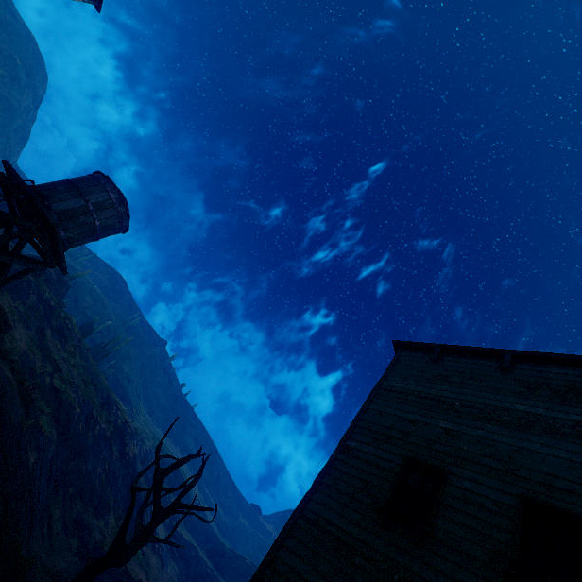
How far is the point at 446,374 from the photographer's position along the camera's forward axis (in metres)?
8.49

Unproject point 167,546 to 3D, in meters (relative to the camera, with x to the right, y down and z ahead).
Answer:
(-14.13, 29.22, 34.15)

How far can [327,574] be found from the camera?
5127mm

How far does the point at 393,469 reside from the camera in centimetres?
647

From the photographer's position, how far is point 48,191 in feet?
35.4

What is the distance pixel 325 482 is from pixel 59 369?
21104mm

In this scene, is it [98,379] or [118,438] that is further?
[98,379]

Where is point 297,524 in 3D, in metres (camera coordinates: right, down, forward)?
(0.12, 4.73, 6.07)

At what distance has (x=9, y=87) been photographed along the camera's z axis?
59997 mm

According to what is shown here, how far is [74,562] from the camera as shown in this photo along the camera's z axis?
12.1 m

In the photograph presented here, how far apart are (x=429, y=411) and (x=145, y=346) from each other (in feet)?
264

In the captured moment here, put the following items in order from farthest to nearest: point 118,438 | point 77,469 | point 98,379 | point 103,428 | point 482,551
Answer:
point 98,379 → point 118,438 → point 103,428 → point 77,469 → point 482,551

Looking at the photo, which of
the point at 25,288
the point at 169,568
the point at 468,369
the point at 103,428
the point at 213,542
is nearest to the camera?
the point at 468,369

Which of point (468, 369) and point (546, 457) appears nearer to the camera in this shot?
point (546, 457)

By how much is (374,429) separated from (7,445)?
12.0 meters

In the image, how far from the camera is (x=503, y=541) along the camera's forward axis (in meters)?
4.77

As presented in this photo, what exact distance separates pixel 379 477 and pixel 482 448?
220 cm

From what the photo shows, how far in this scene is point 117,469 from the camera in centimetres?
2409

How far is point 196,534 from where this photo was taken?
4760 centimetres

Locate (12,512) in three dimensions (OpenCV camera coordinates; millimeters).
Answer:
(-8620, 6851, 9219)

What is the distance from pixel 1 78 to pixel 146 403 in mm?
70465

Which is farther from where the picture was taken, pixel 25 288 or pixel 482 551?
pixel 25 288

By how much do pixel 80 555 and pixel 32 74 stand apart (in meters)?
92.7
